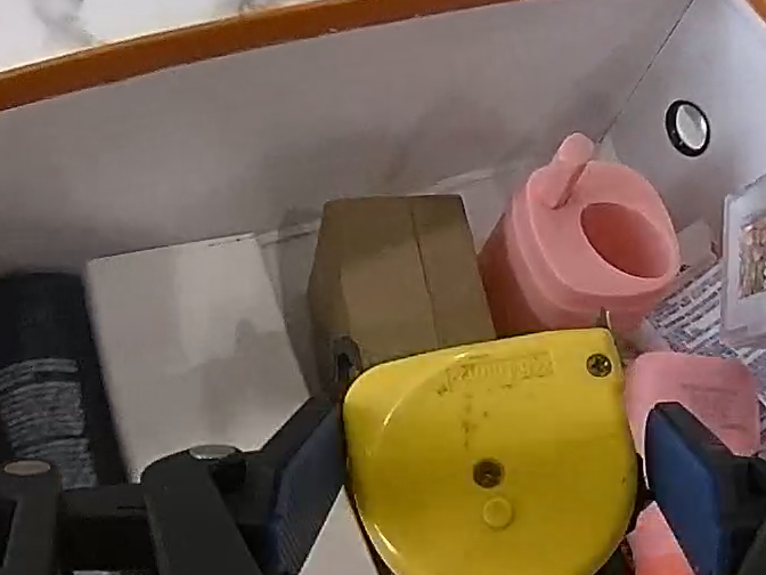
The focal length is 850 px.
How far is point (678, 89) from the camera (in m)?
0.34
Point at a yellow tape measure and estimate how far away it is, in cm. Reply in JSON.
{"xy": [492, 470], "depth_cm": 14.4}
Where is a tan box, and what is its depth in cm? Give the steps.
Pixel: (399, 276)
Edges: (308, 304), (477, 264)
Apparent size = sqrt((477 - 308)^2 + (304 - 264)^2) = 174 px
True size ≈ 5.3 cm
Depth = focal length * true size / apparent size = 850 * 5.3 / 174 = 25.9 cm
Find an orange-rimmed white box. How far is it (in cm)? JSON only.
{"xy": [274, 25], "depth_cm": 21.4}
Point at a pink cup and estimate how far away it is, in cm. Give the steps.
Pixel: (593, 253)
Edges: (518, 185), (647, 314)
Apparent size = sqrt((647 - 518)^2 + (314 - 185)^2) = 182 px
True size ≈ 5.6 cm
Depth = focal length * true size / apparent size = 850 * 5.6 / 182 = 26.2 cm
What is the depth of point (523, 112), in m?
0.32
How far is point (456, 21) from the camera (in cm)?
25.2
